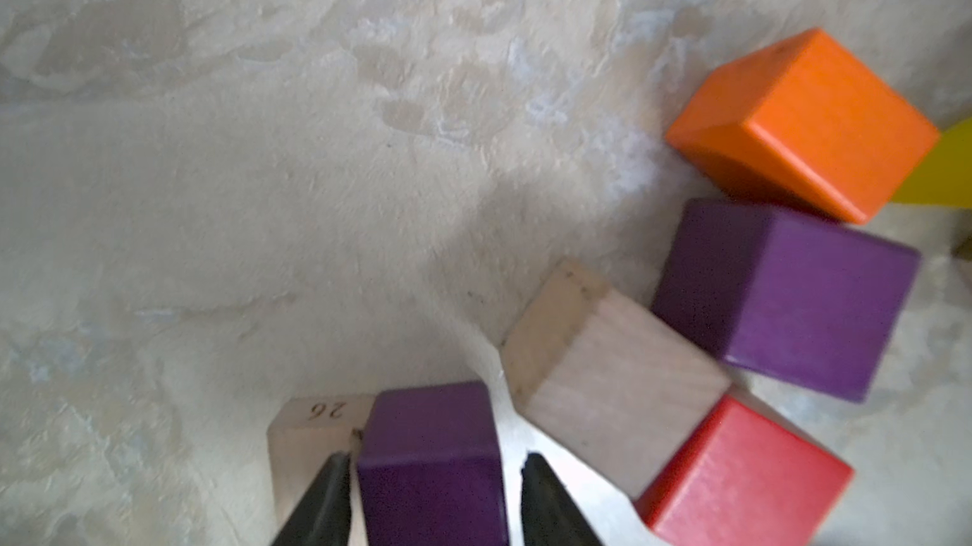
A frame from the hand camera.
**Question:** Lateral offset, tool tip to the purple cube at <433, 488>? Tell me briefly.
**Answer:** Close to 0.1 cm to the left.

